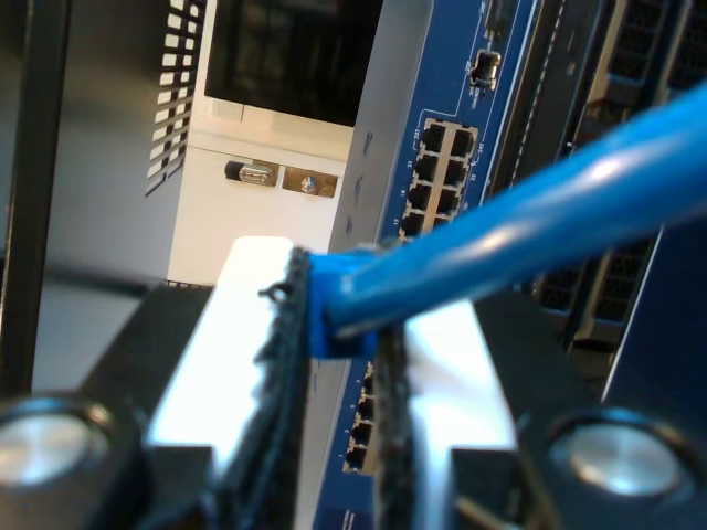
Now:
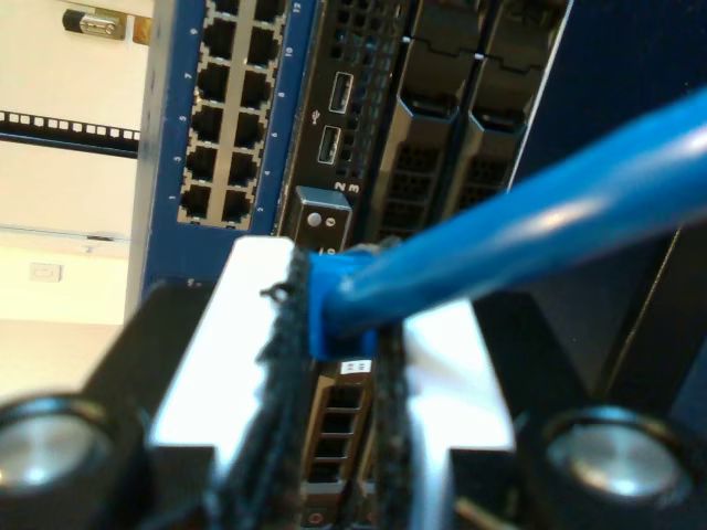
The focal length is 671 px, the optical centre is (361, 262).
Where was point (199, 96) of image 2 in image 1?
[363, 392]
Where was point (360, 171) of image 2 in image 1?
hidden
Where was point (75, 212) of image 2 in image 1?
hidden
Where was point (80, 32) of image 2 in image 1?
[238, 180]
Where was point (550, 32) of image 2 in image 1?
[609, 356]
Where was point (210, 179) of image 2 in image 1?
[366, 443]
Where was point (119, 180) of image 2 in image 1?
hidden
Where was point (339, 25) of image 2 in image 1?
hidden
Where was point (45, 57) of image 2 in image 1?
[207, 201]
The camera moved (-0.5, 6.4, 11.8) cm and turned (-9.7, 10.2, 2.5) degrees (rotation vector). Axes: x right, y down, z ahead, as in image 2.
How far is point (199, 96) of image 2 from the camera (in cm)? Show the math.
Match in image 1: (363, 392)
Lens distortion: small
With the camera's turn undone = (363, 392) rotated by (9.7, -10.2, -2.5) degrees = (246, 280)
Disparity in y = 280 - 96 = 184 px
Pixels from centre = 280 - 262 = 18 px
Depth = (focal length * move down - pixels from centre * move ahead) / disparity = (671 * 6.4 - 18 * 11.8) / 184 = (4294.4 - 212.4) / 184 = 4082 / 184 = 22.2 cm
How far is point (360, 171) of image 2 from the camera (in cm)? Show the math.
Match in image 1: hidden, so can't triangulate
Estimated depth: about 24.4 cm
